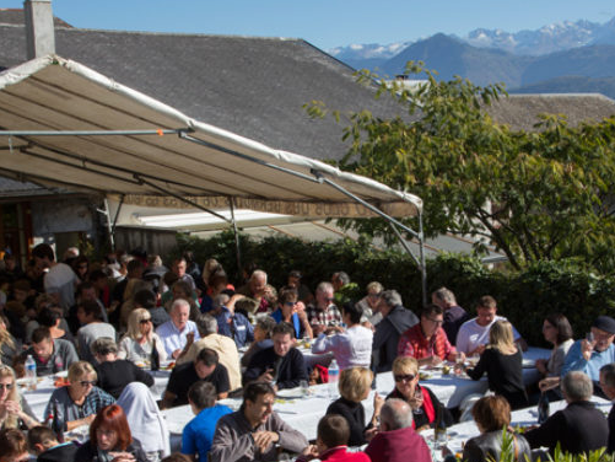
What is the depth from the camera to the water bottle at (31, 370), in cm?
757.8
